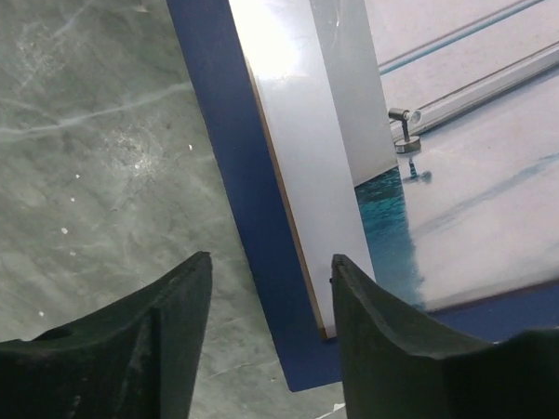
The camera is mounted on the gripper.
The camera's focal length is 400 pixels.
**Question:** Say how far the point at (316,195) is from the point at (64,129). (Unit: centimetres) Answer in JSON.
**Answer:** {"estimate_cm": 10.7}

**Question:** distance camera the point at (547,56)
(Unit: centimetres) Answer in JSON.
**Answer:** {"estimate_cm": 15.3}

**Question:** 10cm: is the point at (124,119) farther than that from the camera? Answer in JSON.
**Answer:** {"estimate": true}

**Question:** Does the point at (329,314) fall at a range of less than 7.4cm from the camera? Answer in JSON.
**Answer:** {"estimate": false}

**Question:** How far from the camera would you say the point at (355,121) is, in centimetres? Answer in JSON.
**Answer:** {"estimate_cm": 15.9}

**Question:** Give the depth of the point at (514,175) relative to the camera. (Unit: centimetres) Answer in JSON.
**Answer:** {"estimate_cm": 16.4}

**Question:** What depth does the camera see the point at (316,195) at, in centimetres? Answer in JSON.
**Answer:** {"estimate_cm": 16.7}

